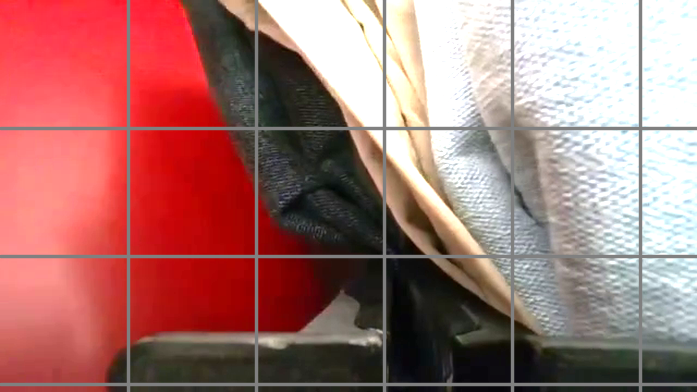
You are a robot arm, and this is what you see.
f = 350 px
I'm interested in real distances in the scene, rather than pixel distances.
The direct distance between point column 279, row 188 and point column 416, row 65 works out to 1.7 inches.
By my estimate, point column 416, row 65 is 3.1 inches from the camera.
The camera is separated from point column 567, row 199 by 2.2 inches.
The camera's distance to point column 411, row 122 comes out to 3.0 inches.
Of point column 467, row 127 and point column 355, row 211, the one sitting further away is point column 355, row 211.
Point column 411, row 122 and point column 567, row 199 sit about 1.4 inches from each other.
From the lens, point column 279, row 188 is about 3.4 inches away.
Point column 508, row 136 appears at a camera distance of 2.5 inches.
